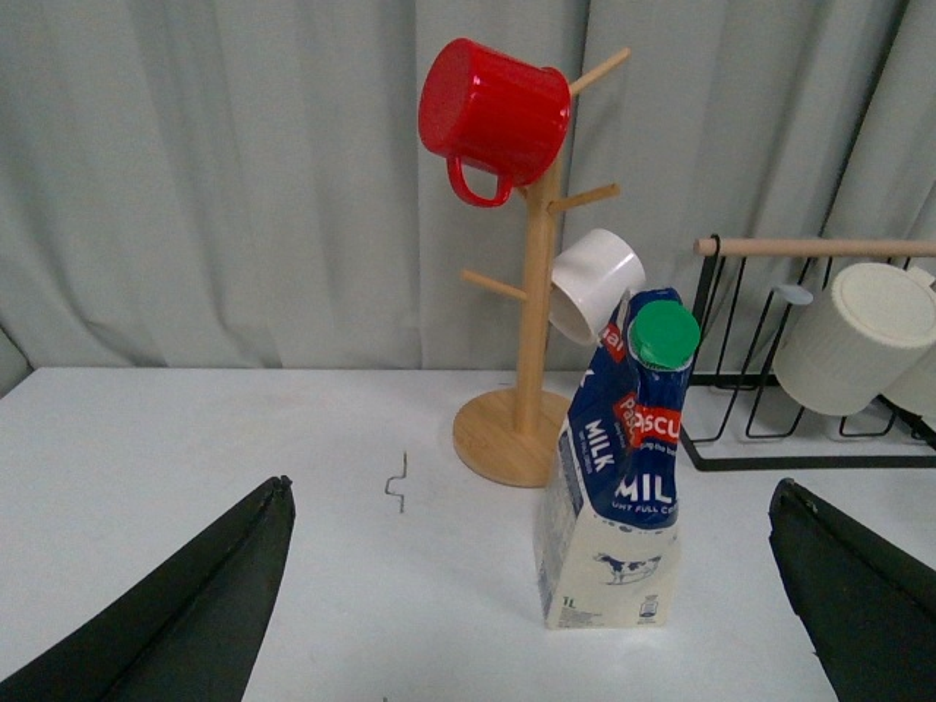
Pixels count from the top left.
The real-world distance between the cup seen at (495, 110) and the green cap seen at (664, 329) is approximately 154 millimeters.
To fit around the green cap seen at (664, 329), the fingers should spread 29 millimeters.
